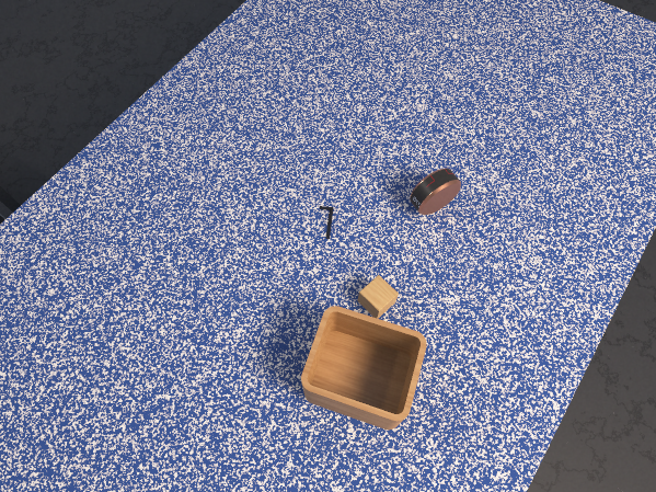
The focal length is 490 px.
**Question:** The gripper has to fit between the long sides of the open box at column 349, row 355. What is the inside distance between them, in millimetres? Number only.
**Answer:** 109

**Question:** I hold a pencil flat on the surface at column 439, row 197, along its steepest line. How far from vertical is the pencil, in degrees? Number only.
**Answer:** 1

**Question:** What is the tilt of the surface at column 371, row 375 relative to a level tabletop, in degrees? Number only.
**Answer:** 0

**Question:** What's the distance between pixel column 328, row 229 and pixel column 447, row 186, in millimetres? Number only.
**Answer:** 211

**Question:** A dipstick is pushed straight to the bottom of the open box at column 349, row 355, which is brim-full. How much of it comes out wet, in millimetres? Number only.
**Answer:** 91

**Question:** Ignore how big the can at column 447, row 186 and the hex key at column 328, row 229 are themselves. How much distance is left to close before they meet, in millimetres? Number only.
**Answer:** 134

